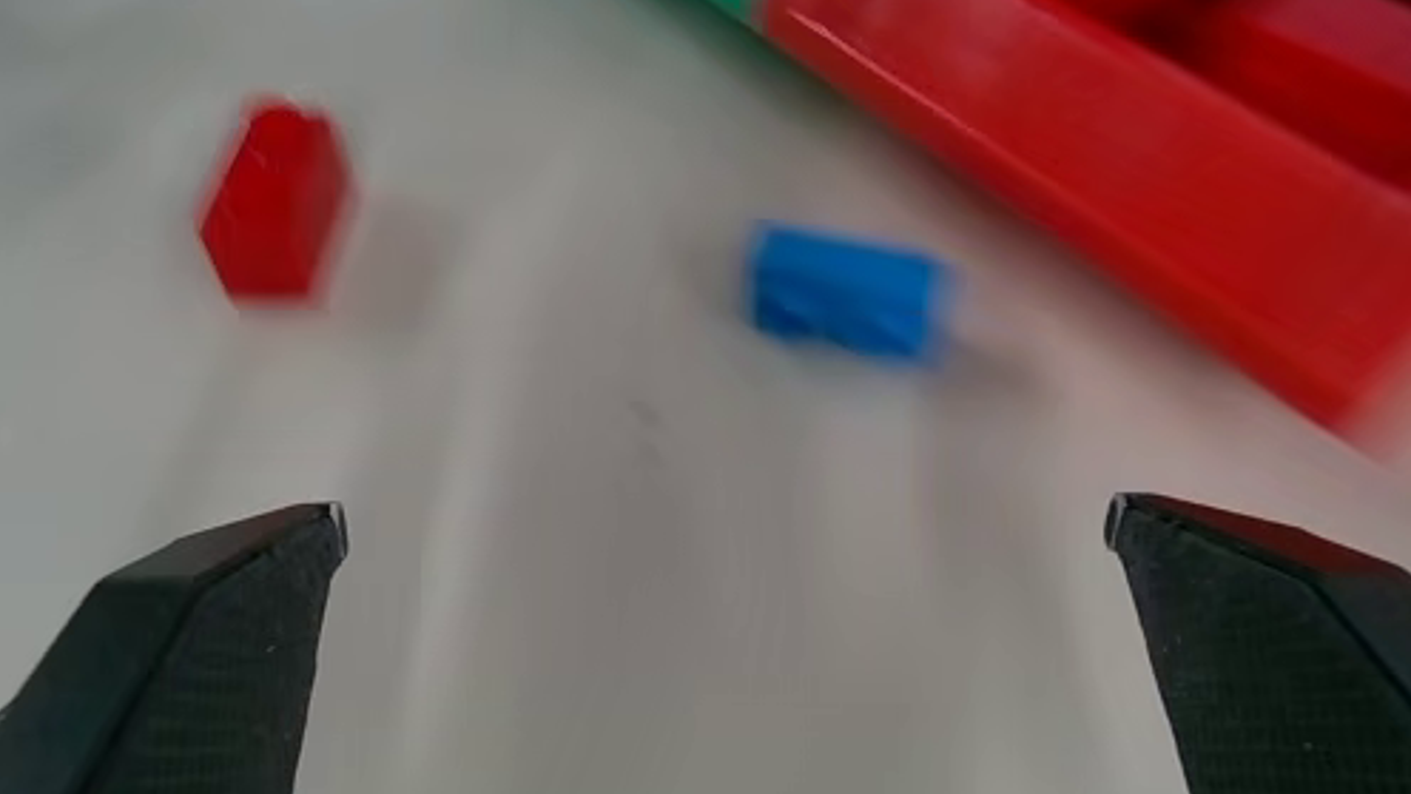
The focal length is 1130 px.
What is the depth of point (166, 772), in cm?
6.6
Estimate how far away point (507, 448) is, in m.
0.181
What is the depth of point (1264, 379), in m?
0.152
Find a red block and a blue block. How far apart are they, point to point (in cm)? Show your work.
Red block: at (285, 189), depth ~ 19.0 cm
Blue block: at (817, 288), depth ~ 18.1 cm
Difference in the image plane ~ 9.1 cm
Depth difference = 19.0 - 18.1 = 0.9 cm
Total distance = sqrt(difference in the image plane**2 + depth difference**2) = sqrt(9.1**2 + 0.9**2) = 9.1 cm
